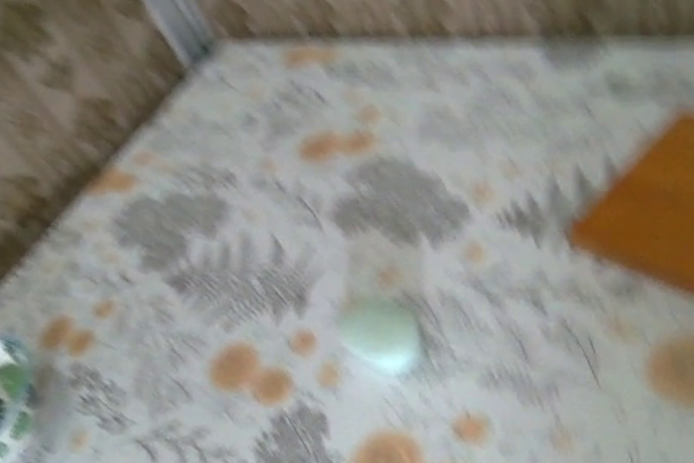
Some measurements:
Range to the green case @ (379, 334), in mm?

406

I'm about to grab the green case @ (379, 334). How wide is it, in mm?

58

